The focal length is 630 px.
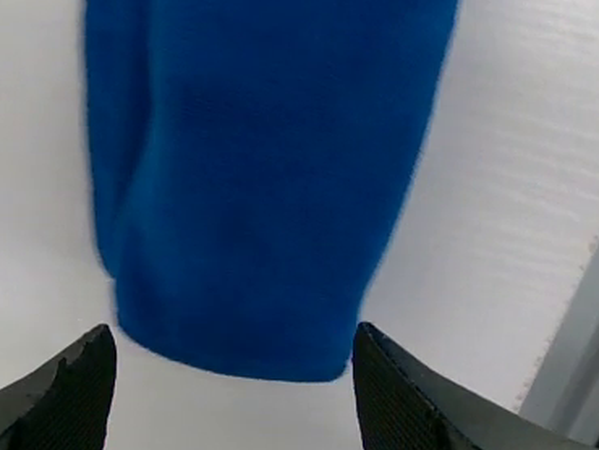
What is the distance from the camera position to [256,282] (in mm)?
202

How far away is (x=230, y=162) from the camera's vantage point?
0.188 metres

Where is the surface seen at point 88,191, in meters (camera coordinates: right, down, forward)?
(-0.078, -0.012, 0.227)

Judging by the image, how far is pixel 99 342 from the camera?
0.129 metres

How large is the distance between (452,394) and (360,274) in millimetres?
99

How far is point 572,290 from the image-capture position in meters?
0.208

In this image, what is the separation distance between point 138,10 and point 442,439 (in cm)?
15.8

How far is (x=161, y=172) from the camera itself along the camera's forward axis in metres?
0.193

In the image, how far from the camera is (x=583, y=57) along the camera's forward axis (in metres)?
0.183

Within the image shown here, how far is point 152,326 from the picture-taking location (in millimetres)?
212

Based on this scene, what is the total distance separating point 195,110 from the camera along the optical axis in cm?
18.3

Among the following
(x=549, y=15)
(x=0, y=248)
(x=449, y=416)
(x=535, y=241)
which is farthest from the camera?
(x=0, y=248)

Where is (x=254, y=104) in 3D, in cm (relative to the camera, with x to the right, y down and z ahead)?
(-1.3, -3.4, 18.0)

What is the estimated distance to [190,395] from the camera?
25.3 centimetres

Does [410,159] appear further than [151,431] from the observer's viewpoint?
No

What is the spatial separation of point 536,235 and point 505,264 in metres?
0.013

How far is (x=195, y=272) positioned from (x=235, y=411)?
7.9cm

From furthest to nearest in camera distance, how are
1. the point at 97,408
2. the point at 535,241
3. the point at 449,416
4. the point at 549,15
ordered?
1. the point at 535,241
2. the point at 549,15
3. the point at 97,408
4. the point at 449,416

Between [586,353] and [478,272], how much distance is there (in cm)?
4.9

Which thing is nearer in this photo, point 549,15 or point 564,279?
point 549,15

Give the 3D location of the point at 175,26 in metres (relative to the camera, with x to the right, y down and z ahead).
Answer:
(-0.035, -0.056, 0.178)

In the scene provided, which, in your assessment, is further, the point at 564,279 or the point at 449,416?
the point at 564,279

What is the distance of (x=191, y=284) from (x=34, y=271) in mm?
83
